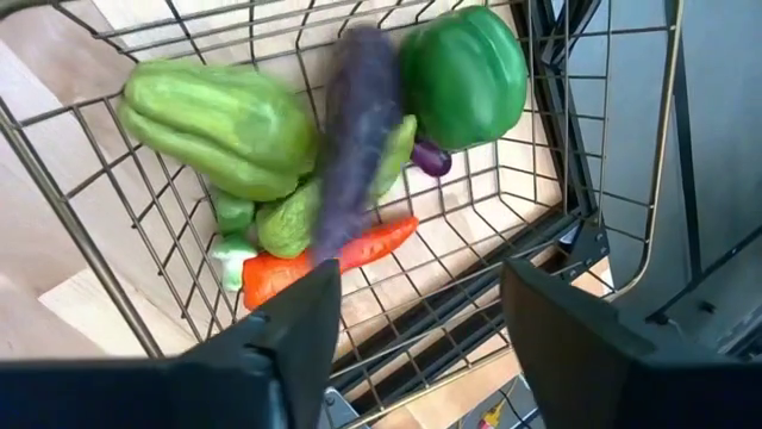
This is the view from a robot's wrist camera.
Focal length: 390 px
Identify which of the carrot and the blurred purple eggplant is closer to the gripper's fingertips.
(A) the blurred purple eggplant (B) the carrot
A
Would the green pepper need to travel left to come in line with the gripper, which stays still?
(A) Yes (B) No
A
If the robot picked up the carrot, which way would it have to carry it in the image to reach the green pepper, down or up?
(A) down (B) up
B
